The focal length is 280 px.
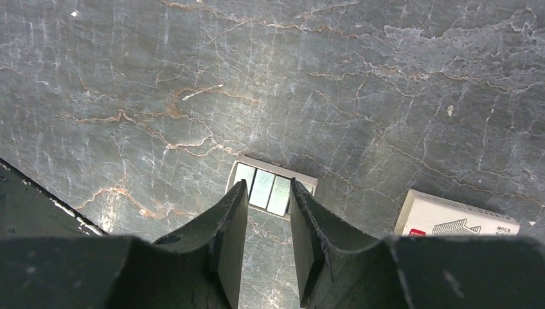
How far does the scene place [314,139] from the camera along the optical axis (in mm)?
180

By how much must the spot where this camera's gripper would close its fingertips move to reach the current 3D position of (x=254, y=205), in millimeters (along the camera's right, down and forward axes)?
(-9, 17, 39)

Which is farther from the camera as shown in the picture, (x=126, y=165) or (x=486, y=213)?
(x=126, y=165)

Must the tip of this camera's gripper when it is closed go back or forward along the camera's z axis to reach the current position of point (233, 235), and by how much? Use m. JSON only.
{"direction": "back", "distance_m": 0.059}

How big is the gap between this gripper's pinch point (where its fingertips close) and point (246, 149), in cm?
5.2

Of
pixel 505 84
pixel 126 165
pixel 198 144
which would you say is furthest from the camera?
pixel 126 165

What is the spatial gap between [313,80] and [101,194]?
0.668ft

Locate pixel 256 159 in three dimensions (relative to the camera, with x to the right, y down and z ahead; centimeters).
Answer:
(-1.0, 0.3, 19.5)

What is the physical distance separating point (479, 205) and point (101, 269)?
7.67 inches

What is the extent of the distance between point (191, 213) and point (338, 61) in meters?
0.154

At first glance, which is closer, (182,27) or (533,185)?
(533,185)

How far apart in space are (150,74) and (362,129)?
153 millimetres

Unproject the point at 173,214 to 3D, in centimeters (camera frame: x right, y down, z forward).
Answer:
(-7.9, 4.8, 22.5)

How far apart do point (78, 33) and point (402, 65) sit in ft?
0.764

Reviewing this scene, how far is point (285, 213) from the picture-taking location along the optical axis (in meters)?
0.190

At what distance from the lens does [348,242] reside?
0.232 ft

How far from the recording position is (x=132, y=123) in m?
0.216

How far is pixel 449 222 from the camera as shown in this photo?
0.506 feet

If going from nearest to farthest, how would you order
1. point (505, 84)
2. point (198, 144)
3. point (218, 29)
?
1. point (505, 84)
2. point (218, 29)
3. point (198, 144)

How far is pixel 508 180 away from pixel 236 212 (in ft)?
0.519

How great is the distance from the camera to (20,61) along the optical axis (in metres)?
0.232

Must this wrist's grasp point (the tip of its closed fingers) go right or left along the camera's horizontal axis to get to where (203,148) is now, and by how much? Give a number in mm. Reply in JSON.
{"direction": "left", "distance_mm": 48}

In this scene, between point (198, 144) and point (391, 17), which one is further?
point (198, 144)

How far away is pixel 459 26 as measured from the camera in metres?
0.147

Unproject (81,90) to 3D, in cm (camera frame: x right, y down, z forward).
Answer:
(-15.2, -5.2, 22.2)

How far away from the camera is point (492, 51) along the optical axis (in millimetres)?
145

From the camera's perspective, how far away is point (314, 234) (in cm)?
7.8
